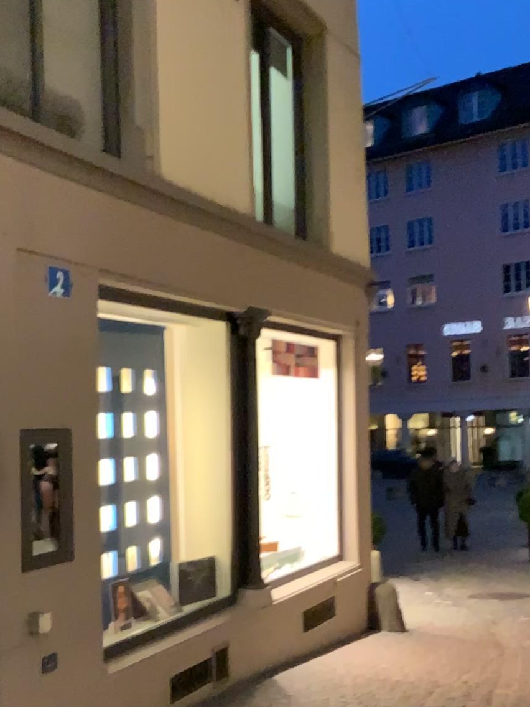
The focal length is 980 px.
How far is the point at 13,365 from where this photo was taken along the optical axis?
15.0ft

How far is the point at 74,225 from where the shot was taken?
4.90 metres

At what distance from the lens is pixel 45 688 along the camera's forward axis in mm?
4579

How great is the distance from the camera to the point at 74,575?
4794 millimetres
